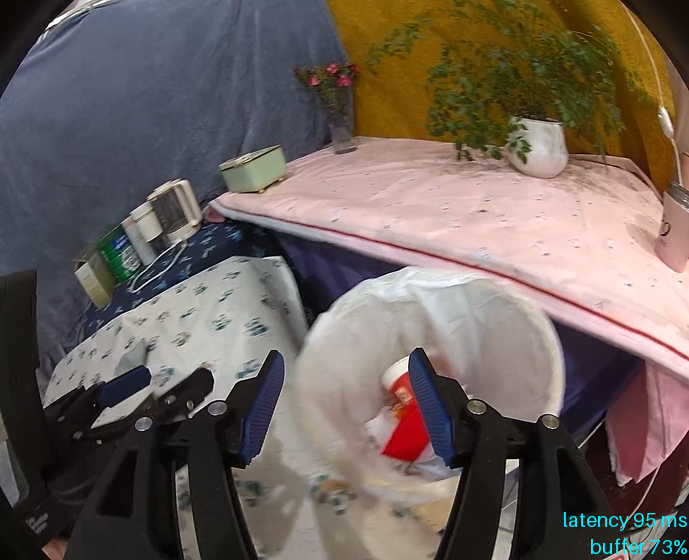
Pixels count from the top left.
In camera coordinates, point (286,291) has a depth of 591 mm.
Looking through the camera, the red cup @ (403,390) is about 339 mm away.
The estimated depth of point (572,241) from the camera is 261 mm.
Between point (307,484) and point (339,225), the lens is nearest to point (307,484).
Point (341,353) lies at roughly 300 mm from the camera.
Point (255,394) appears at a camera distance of 84 mm.
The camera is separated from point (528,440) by 60 mm.
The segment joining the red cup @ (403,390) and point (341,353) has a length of 112 mm.
